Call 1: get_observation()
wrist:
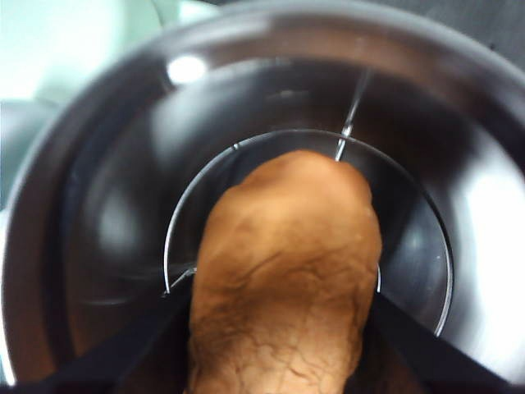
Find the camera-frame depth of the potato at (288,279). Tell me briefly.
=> Approximately 86mm.
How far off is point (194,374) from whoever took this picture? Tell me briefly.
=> Roughly 87mm from the viewpoint.
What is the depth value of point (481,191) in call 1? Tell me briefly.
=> Estimated at 116mm.
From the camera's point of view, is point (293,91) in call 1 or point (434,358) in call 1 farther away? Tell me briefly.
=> Point (293,91) in call 1, by depth.
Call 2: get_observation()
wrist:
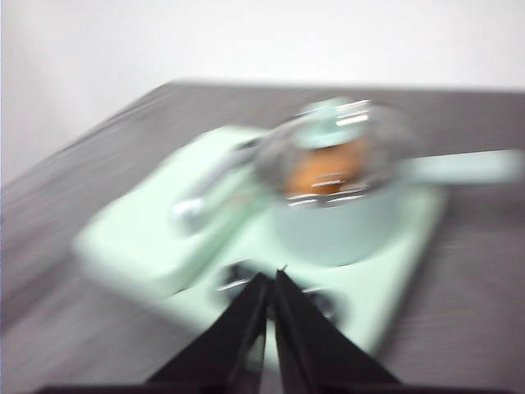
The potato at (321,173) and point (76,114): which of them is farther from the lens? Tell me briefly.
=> Point (76,114), I'd say.
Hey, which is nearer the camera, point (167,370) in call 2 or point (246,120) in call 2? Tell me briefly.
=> Point (167,370) in call 2, I think.
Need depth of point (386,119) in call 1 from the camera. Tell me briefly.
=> Maybe 118mm.
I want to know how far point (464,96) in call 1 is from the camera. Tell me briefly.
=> It's about 104mm away.
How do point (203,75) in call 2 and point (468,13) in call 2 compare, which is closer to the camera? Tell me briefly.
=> The closer one is point (468,13) in call 2.
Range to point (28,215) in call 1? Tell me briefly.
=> 118mm from the camera.
